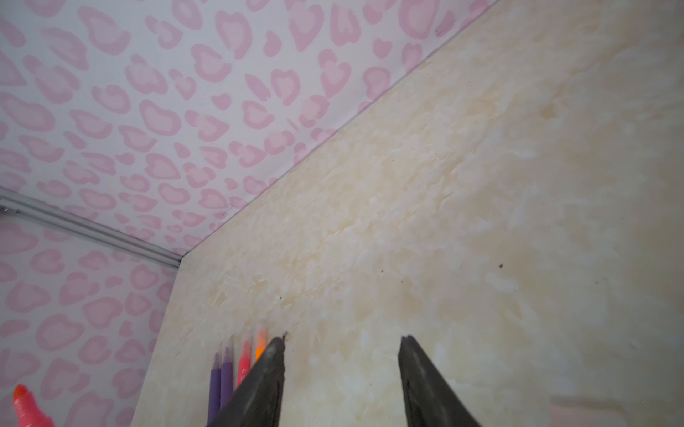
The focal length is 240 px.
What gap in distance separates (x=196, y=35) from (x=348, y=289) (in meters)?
0.462

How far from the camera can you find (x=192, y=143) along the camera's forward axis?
53.1 cm

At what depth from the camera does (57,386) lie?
0.501 metres

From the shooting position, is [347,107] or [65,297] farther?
[65,297]

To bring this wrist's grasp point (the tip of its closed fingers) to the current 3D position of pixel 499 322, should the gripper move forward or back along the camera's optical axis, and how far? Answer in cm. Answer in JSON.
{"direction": "forward", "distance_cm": 11.4}

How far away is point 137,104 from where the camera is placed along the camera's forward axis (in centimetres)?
46.3

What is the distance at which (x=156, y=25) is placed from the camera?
0.389 metres

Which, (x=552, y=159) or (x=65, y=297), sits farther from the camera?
(x=65, y=297)

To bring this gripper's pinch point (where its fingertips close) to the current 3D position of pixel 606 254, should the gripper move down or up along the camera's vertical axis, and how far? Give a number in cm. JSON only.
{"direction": "up", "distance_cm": 2.1}

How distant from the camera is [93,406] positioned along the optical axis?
52.5cm

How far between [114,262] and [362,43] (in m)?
0.828

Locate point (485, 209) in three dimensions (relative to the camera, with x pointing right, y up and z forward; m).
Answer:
(0.156, 0.005, 0.258)

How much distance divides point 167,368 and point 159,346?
0.094 meters

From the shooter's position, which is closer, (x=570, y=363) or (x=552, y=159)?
(x=570, y=363)

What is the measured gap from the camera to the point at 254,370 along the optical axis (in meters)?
0.075

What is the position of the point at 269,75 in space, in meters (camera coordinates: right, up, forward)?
(-0.136, 0.250, 0.458)

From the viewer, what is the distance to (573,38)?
285mm

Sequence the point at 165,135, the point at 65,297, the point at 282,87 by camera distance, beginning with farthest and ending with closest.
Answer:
the point at 65,297 → the point at 165,135 → the point at 282,87

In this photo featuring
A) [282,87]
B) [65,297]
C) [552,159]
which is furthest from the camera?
[65,297]

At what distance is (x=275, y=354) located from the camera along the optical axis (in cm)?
8.3

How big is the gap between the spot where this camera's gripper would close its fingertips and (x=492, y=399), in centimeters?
17.8

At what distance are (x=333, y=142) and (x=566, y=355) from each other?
0.447 m

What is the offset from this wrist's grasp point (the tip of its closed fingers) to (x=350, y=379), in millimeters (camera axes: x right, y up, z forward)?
(13, -120, 170)

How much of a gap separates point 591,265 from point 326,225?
309mm

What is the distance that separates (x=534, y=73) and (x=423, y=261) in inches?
10.23

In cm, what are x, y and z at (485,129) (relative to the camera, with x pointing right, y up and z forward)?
(18.3, 10.1, 30.1)

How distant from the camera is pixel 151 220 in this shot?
66.6cm
